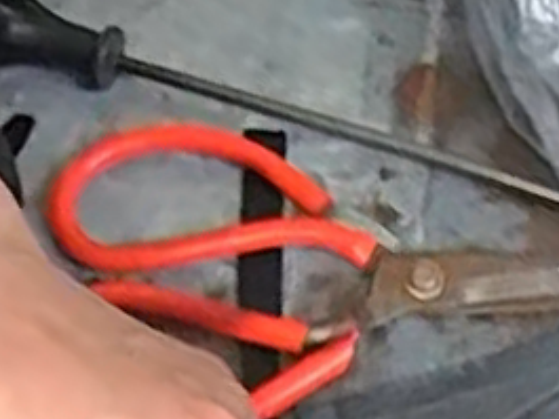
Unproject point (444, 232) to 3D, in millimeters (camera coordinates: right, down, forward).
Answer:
(53, 7, 392)

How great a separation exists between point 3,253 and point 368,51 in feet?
0.686

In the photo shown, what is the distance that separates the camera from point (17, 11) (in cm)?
42.2

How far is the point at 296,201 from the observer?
39.4 cm

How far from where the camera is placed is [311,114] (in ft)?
1.351

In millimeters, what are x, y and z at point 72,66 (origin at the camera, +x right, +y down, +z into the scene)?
(-70, -49, 425)

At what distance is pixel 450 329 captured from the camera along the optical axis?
1.228ft

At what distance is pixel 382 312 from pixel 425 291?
0.047 feet

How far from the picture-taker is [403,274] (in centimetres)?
37.2

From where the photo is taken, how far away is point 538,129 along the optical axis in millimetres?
390

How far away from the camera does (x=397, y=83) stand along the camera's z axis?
1.394 feet

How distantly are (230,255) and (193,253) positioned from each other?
1.2 cm

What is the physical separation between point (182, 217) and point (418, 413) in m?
0.103

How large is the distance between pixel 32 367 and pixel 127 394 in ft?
0.060

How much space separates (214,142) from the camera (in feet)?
1.318

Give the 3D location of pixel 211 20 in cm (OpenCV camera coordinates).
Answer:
(-2.4, -6.7, 44.0)

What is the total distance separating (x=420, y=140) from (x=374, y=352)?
79 millimetres

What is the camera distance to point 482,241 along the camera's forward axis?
38.8 centimetres
